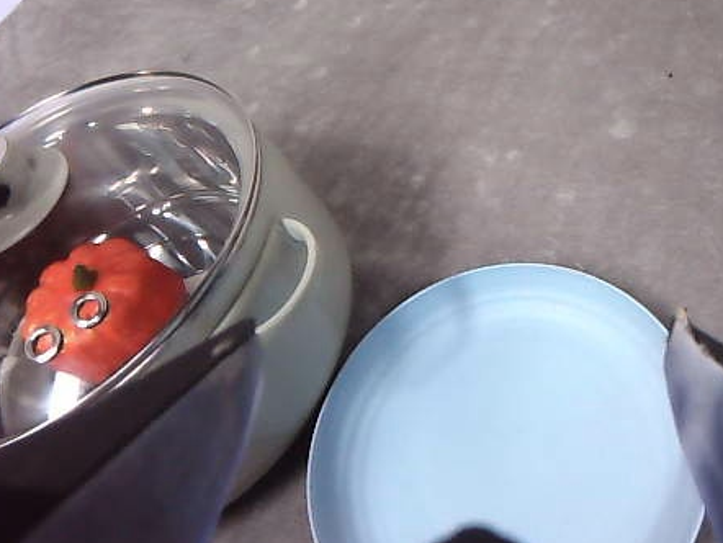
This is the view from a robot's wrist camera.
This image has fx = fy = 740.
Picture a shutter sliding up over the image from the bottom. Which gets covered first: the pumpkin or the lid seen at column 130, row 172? The pumpkin.
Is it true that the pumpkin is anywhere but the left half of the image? No.
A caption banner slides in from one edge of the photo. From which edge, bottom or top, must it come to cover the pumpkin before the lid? Bottom.
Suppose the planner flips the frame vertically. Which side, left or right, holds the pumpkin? Left.
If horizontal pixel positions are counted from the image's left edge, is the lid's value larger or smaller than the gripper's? Smaller.
